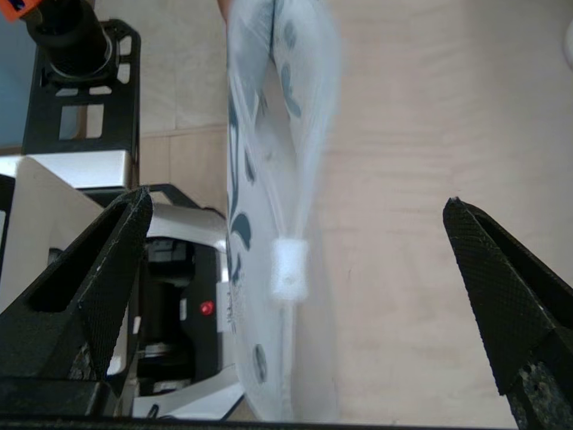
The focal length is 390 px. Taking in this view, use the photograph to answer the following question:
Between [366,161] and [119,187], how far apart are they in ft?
1.057

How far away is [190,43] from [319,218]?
4.105 feet

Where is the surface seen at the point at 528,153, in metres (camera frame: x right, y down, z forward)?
(0.208, -0.053, 0.340)

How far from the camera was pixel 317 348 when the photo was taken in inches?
11.04

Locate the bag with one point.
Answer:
(253, 179)

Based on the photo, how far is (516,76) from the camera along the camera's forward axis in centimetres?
36.8

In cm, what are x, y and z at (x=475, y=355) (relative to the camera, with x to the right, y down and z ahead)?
(13.2, 9.8, 27.4)

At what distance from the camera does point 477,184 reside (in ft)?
1.072

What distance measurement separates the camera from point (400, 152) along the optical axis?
1.104 feet

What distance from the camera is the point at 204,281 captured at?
2.780 feet

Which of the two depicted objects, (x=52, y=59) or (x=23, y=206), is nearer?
(x=23, y=206)

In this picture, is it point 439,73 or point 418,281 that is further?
point 439,73

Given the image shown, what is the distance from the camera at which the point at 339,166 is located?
33.1cm

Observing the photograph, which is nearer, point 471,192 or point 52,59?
point 471,192

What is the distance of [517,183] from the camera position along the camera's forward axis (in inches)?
12.94

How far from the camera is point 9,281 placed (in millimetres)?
237

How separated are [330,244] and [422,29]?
0.782 feet

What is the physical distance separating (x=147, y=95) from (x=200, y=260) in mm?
707
